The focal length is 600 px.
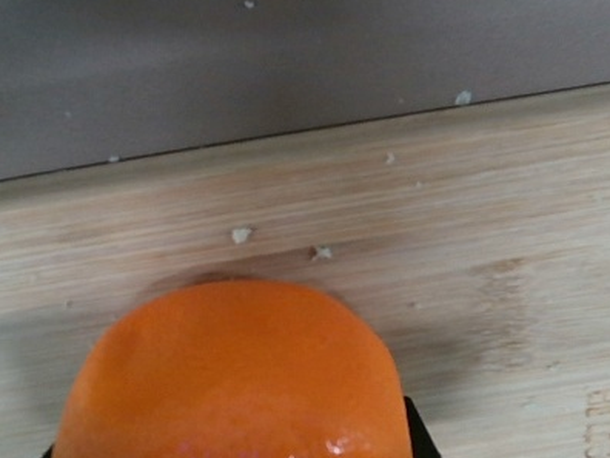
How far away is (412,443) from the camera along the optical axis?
13.1 cm

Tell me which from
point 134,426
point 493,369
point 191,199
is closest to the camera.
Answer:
point 134,426

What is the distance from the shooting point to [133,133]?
13.6cm

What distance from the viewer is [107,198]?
12.9 centimetres

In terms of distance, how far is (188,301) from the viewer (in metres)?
0.132

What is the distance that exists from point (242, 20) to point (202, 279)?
59 millimetres

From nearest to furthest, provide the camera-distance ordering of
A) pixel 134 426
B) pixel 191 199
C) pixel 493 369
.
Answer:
pixel 134 426 < pixel 191 199 < pixel 493 369

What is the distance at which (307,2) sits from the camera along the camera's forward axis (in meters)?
0.125

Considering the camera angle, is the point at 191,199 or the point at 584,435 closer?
the point at 191,199

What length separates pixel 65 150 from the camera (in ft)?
0.447

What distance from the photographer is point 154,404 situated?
10.9cm

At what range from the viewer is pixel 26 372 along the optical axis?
5.89 inches

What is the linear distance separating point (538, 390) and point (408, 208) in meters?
0.072

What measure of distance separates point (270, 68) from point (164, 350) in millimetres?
64

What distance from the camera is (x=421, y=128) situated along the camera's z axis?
133 millimetres

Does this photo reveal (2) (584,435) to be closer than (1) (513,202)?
No

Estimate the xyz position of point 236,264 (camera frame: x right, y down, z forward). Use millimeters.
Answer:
(-16, 8, 139)

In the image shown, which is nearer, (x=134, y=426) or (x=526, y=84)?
(x=134, y=426)

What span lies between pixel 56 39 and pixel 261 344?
3.06 inches

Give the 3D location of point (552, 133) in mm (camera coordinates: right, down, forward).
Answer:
(54, -21, 130)

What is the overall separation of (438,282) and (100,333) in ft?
0.272

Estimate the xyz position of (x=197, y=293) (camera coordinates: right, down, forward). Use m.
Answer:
(-0.024, 0.014, 0.134)

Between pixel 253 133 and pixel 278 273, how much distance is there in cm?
3.3
